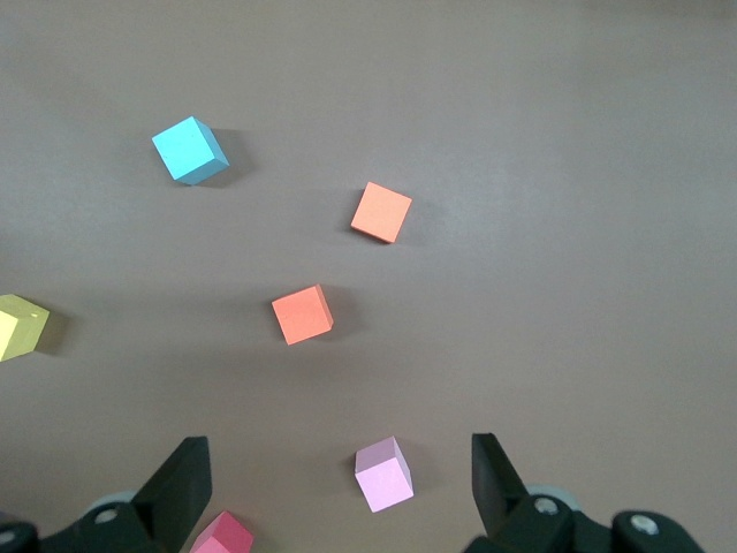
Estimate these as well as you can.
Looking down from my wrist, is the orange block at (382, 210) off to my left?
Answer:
No
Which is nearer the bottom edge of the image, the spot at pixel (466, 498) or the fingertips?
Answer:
The spot at pixel (466, 498)
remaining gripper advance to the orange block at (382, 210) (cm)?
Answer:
40.7 centimetres
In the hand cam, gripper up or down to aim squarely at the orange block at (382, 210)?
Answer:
Up
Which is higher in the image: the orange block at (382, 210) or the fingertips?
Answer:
The orange block at (382, 210)
